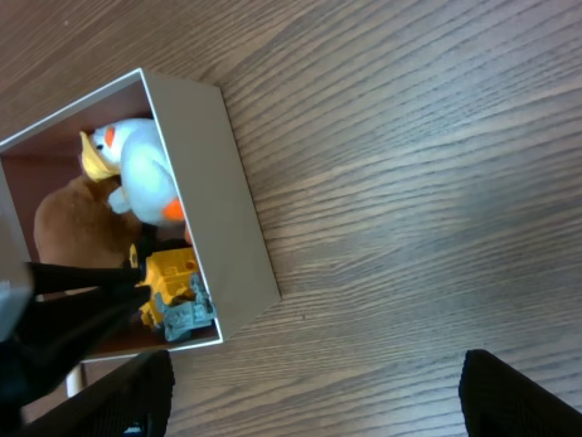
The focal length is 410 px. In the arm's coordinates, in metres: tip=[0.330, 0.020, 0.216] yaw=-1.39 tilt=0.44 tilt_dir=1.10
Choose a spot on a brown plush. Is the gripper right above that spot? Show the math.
Brown plush: pixel (85, 237)
Going straight down, the gripper lands at: (420, 224)
Offset right in the picture: about -0.268 m
Offset up in the picture: about -0.018 m
Picture right, in the arm's axes = (cos(yaw), sin(yaw)) = (cos(-1.39), sin(-1.39)) = (0.180, -0.984)
Picture up, in the arm's axes = (-sin(yaw), cos(yaw)) = (0.984, 0.180)
Move = offset right * picture right + offset up * picture up = -0.268 * (0.180, -0.984) + (-0.018) * (0.984, 0.180) = (-0.066, 0.260) m
Goal = tip + move = (0.330, 0.020) + (-0.066, 0.260) = (0.264, 0.280) m
Distance to move = sqrt((-0.066)^2 + 0.260^2) = 0.268 m
Lined up (within 0.02 m)? 0.268 >= 0.02, so no
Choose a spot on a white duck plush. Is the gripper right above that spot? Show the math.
White duck plush: pixel (121, 151)
Going straight down, the gripper lands at: (420, 224)
Offset right in the picture: about -0.231 m
Offset up in the picture: about 0.053 m
Picture right, in the arm's axes = (cos(yaw), sin(yaw)) = (cos(-1.39), sin(-1.39)) = (0.180, -0.984)
Picture up, in the arm's axes = (-sin(yaw), cos(yaw)) = (0.984, 0.180)
Move = offset right * picture right + offset up * picture up = -0.231 * (0.180, -0.984) + 0.053 * (0.984, 0.180) = (0.011, 0.237) m
Goal = tip + move = (0.330, 0.020) + (0.011, 0.237) = (0.341, 0.257) m
Distance to move = sqrt(0.011^2 + 0.237^2) = 0.237 m
Lined up (within 0.02 m)? 0.237 >= 0.02, so no
